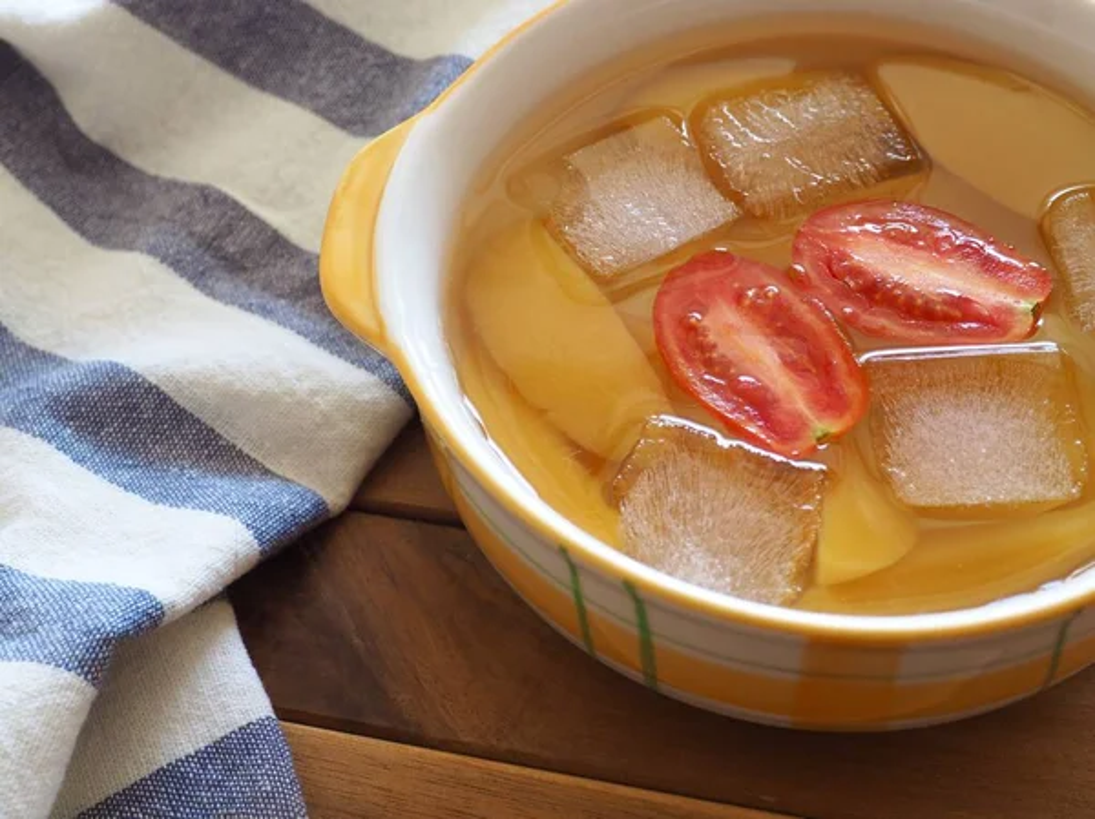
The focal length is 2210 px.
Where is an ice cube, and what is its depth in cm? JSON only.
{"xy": [805, 143], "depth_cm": 31.8}
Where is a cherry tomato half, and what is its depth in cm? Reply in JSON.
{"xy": [918, 274], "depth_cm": 29.9}
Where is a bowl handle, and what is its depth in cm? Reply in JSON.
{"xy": [358, 238], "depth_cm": 28.8}
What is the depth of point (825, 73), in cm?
32.6
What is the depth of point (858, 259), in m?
0.302
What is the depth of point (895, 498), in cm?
28.7
